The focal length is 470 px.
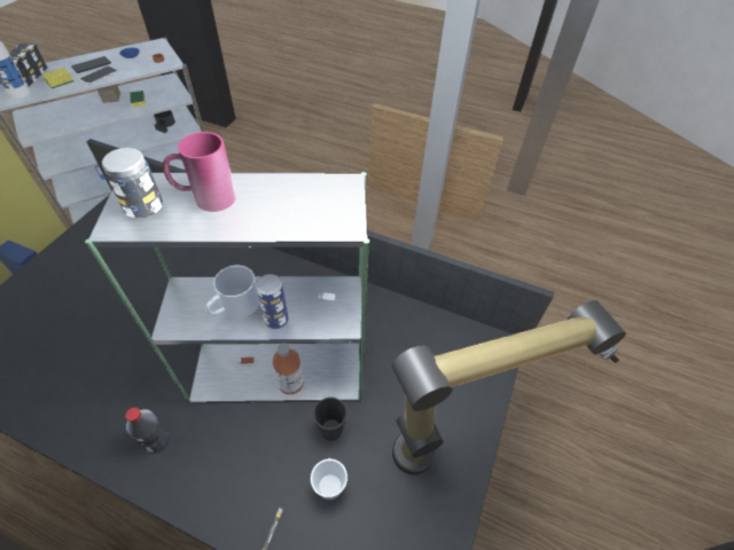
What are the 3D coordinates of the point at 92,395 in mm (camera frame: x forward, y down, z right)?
(1265, 327, -742)

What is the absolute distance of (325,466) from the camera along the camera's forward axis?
1118 mm

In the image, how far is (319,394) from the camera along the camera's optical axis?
1.269m

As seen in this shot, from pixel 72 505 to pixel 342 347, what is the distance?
124.2 cm

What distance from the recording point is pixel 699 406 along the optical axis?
2035 mm

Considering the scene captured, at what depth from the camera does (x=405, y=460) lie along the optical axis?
3.763 ft

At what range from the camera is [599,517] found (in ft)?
5.717

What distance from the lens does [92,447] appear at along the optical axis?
1179 mm

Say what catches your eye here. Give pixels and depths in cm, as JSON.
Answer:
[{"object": "mug", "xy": [235, 285], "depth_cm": 108.9}, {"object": "cup", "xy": [328, 478], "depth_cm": 114.4}, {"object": "jar", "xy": [132, 182], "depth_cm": 74.0}]

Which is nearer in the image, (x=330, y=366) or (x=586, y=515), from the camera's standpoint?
(x=330, y=366)

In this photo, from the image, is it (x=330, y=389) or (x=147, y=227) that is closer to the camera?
(x=147, y=227)

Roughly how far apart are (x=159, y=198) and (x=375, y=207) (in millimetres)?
2025

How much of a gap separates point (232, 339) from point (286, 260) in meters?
0.606

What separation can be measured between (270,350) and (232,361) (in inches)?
4.28

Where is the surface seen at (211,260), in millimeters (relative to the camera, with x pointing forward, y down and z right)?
(1578, -48, -524)

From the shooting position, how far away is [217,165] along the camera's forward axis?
2.469ft

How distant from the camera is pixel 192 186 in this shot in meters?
0.783

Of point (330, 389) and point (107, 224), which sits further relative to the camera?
point (330, 389)
